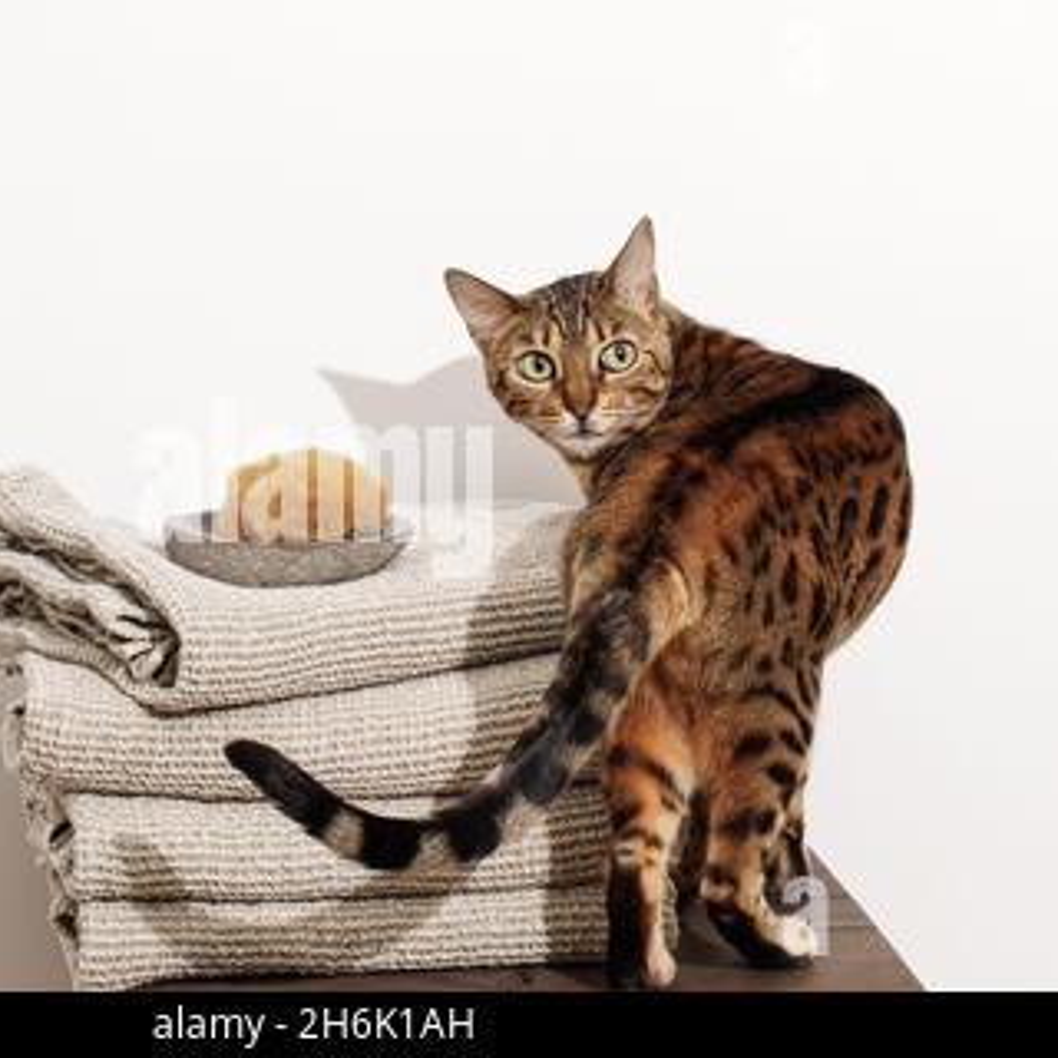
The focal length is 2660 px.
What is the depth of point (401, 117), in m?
1.645
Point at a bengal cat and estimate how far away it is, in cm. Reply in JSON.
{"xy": [666, 603], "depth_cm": 128.0}
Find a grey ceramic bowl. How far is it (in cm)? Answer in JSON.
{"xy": [279, 553], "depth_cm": 143.0}
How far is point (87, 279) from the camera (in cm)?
165.3
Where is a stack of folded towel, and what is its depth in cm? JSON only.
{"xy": [285, 689], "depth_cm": 136.0}
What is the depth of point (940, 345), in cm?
168.1
